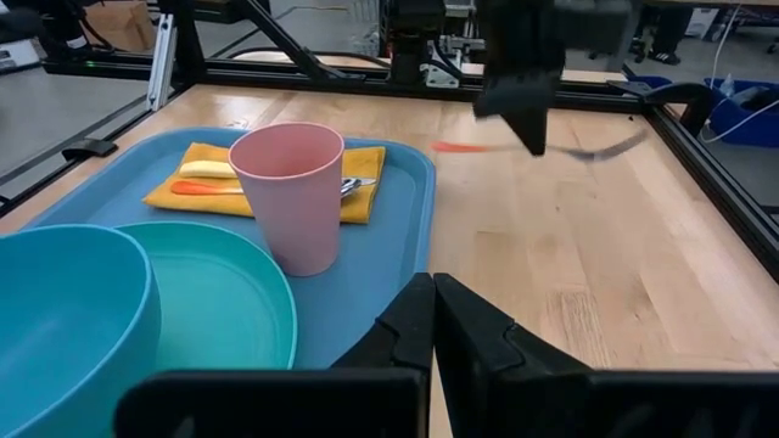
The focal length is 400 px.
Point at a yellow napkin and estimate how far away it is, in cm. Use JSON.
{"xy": [363, 159], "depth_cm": 44.7}
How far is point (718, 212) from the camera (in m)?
0.414
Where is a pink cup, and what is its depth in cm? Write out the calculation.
Location: (285, 156)
Opposite edges: (248, 199), (340, 199)
Span in pixels = 340 - 248 = 92 px
Actual span: about 6.5 cm
Distance = focal length * actual span / span in pixels = 400 * 6.5 / 92 = 28.3 cm
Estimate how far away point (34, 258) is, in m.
0.256
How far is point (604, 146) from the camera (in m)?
0.521
